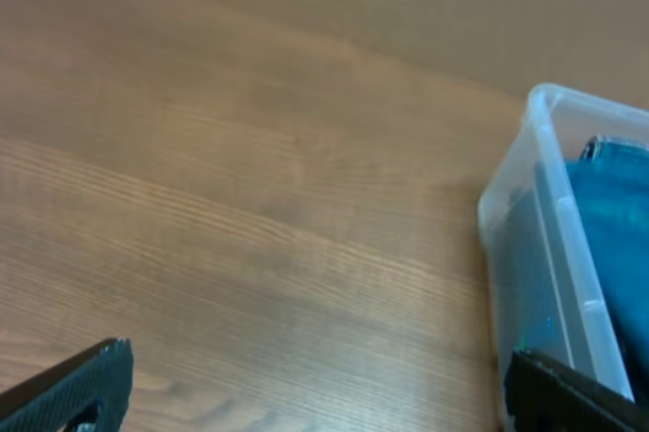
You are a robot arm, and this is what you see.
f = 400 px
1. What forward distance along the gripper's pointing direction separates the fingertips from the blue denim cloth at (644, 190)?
9.0 inches
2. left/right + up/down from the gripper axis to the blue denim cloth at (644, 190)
right by 10.3 inches, down by 1.8 inches
